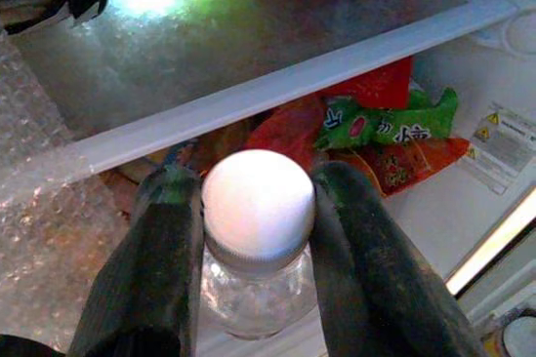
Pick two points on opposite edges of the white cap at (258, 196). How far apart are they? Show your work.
Actual span ≈ 2.8 cm
Endpoints: (258, 150), (258, 272)
Span in pixels = 272 - 150 = 122 px
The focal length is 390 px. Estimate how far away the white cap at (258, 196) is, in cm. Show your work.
Depth = focal length · actual span / span in pixels = 390 · 2.8 / 122 = 9.0 cm
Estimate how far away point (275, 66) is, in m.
0.379
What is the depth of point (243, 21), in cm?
43.5
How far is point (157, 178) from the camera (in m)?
0.087
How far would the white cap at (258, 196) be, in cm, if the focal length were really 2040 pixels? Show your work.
Depth = focal length · actual span / span in pixels = 2040 · 2.8 / 122 = 46.8 cm
